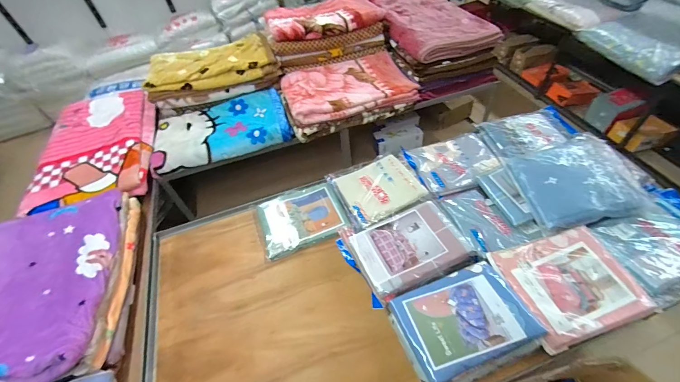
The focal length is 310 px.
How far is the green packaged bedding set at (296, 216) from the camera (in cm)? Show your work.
Edges: (262, 234), (340, 201)
Real size ≈ 34.1 cm
Size in the image = √((340 - 262)² + (234 - 201)²) = 85 px
Distance = focal length × real size / size in the image = 310 × 34.1 / 85 = 124.4 cm
